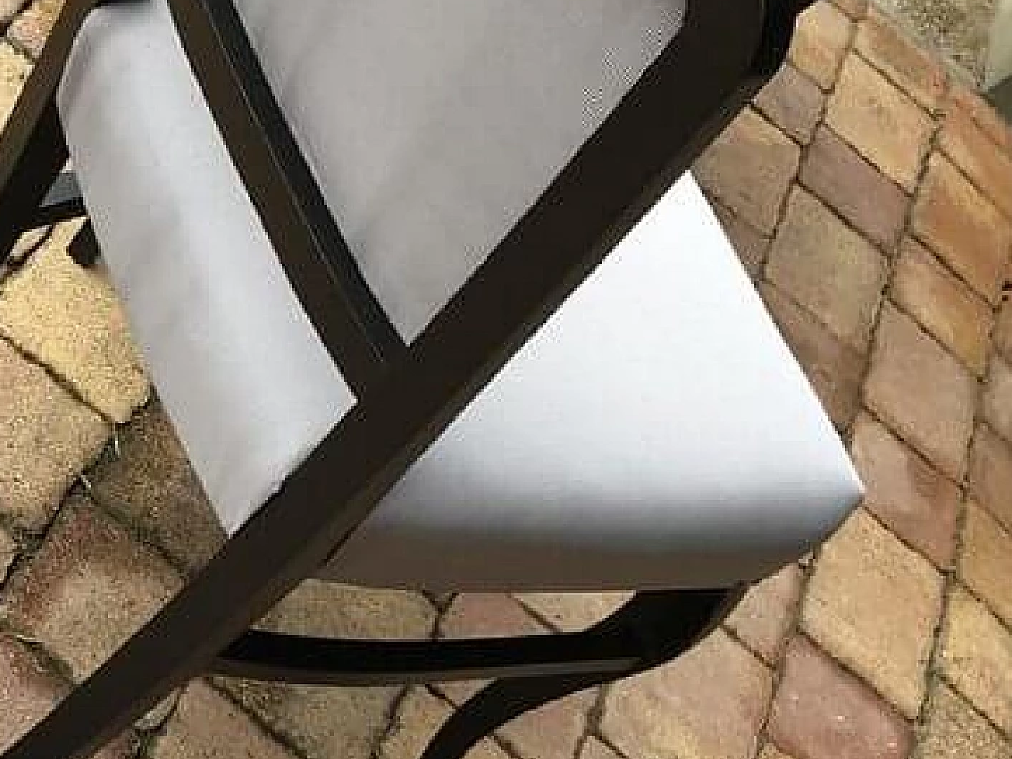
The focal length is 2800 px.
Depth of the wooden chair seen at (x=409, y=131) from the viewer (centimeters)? Approx. 145.8 cm.
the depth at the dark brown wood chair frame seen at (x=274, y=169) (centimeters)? Approx. 156.2 cm.
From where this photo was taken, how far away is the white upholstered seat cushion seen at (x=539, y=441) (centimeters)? Approx. 167.4 cm.
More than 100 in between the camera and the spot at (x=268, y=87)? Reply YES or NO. NO.
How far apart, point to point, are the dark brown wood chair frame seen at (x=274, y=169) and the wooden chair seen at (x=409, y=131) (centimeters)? Approx. 12.3 cm.
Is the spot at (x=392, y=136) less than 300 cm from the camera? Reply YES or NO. YES.
